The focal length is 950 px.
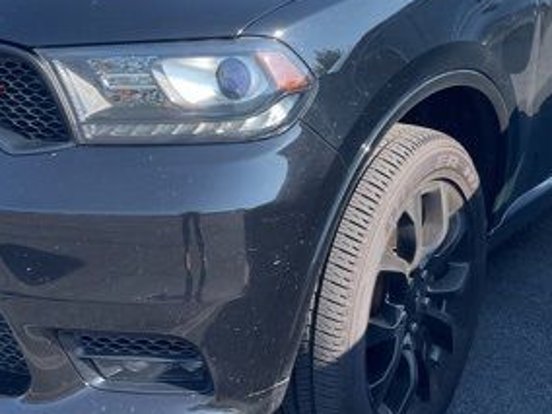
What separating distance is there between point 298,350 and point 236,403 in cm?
19

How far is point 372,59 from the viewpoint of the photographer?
2011 mm

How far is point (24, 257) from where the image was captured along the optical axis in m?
1.78

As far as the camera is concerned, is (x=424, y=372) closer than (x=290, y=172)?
No

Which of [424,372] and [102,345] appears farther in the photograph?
[424,372]

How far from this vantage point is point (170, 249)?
5.72ft

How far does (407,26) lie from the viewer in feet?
6.99

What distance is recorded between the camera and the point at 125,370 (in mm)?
1893

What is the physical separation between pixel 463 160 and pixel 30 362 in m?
1.17

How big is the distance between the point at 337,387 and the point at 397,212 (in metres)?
0.40

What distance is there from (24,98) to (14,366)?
567 mm

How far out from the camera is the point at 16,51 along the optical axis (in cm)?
178

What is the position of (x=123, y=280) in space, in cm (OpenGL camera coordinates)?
(-28, -14, -177)

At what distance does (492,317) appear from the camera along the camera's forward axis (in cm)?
331

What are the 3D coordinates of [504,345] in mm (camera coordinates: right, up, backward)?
(720, -431, -3122)

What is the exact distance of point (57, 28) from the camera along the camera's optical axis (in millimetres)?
1789

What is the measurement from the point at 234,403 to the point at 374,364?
56cm

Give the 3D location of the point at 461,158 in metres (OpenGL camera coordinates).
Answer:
(0.46, 0.12, -2.41)

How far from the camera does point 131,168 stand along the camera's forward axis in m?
1.74

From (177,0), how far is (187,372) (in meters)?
0.73
